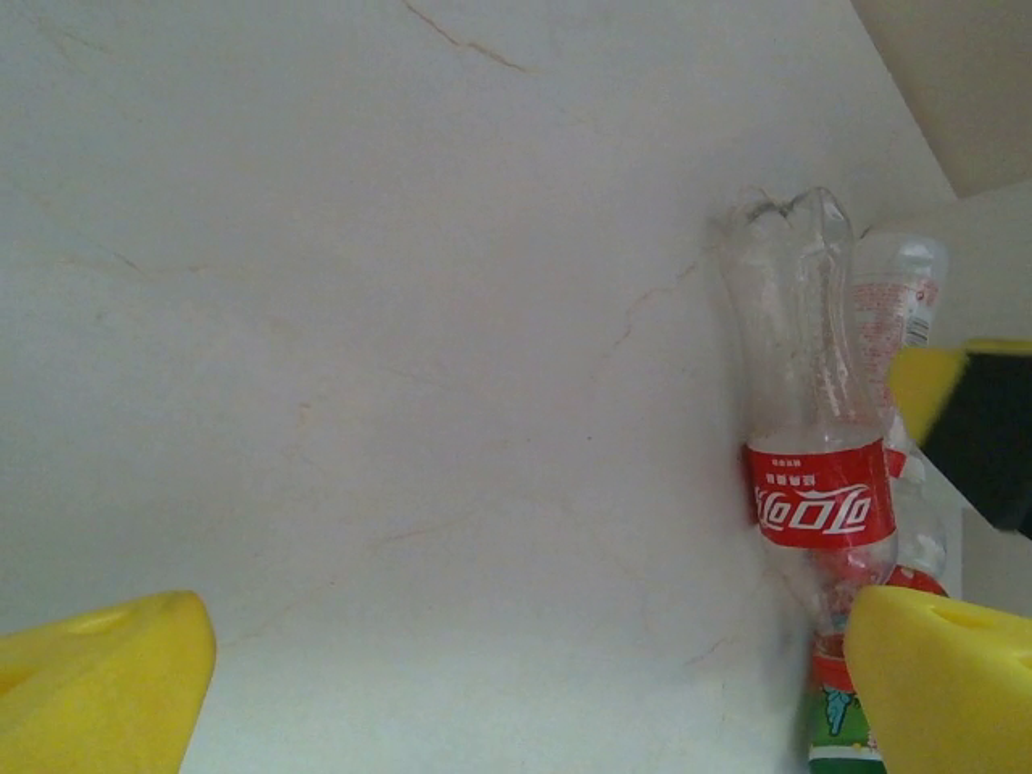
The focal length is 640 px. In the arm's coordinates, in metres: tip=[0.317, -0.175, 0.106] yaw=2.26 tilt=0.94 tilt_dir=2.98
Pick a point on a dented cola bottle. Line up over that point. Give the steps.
Dented cola bottle: at (815, 452)
Going straight down, the gripper lands at: (268, 560)
Gap right in the image ≈ 0.227 m
Gap up in the image ≈ 0.025 m
Image right, in the arm's axes = (cos(yaw), sin(yaw)) = (cos(2.26), sin(2.26)) = (-0.636, 0.772)
Image up, in the arm's axes = (-sin(yaw), cos(yaw)) = (-0.772, -0.636)
Move = gap right × image right + gap up × image up = 0.227 × (-0.636, 0.772) + 0.025 × (-0.772, -0.636) = (-0.164, 0.159) m
Goal = tip + move = (0.317, -0.175) + (-0.164, 0.159) = (0.153, -0.016) m
Length of the move = √((-0.164)² + 0.159²) = 0.228 m
Lined up to begin with (within 0.02 m)? 0.228 ≥ 0.02, so no
